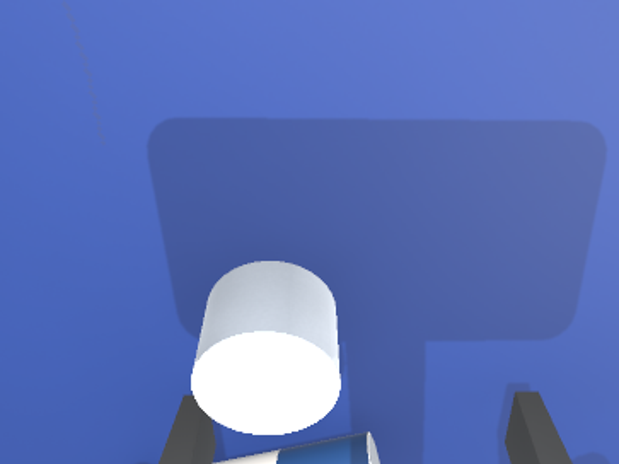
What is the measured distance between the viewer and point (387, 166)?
0.115 m

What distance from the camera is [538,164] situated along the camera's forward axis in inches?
4.53

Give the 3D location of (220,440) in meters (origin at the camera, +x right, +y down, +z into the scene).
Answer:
(-0.023, 0.055, 0.158)

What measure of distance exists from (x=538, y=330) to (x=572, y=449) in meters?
0.048

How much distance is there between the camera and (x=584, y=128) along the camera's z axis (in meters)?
0.111

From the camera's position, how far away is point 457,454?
0.533ft

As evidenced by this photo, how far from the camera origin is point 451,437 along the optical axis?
6.24 inches

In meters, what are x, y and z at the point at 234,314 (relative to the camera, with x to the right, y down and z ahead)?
(-0.014, 0.016, 0.115)

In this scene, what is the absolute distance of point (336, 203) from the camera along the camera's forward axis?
0.120 meters

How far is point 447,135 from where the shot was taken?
11.2 cm

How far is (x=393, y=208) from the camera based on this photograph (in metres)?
0.120

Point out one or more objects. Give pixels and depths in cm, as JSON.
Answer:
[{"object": "cylinder", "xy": [268, 350], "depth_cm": 11.1}]

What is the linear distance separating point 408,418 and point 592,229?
0.067 meters
